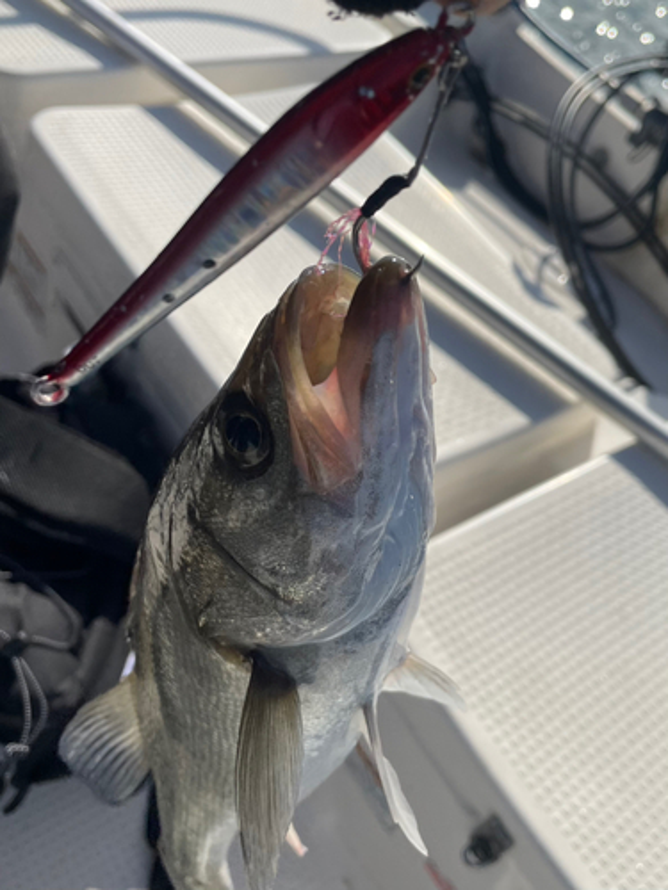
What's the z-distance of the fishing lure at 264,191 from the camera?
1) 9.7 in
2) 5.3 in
1

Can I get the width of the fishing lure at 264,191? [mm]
18 mm

